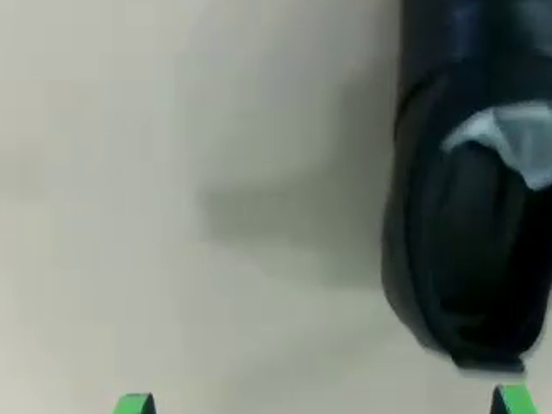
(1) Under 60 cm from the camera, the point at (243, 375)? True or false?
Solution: true
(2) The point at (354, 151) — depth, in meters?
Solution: In this image, the depth of the point at (354, 151) is roughly 0.285 m.
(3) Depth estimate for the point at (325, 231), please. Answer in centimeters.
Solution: From where the picture was taken, the point at (325, 231) is about 29.7 cm away.
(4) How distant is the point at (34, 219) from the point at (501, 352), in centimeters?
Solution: The distance separating the point at (501, 352) and the point at (34, 219) is roughly 22.6 cm.
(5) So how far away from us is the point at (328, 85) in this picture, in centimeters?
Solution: The point at (328, 85) sits 27.6 cm from the camera.
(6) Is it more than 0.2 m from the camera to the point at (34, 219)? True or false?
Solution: true
